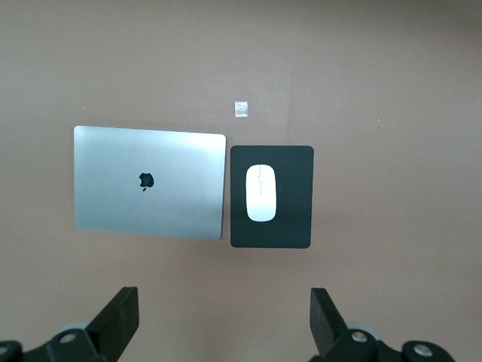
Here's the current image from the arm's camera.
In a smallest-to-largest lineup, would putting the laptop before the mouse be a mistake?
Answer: yes
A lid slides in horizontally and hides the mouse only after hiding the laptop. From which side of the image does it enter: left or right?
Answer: left
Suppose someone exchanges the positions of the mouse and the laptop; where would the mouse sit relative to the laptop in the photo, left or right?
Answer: left
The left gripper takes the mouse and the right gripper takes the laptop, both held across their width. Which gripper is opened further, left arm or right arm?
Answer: right arm
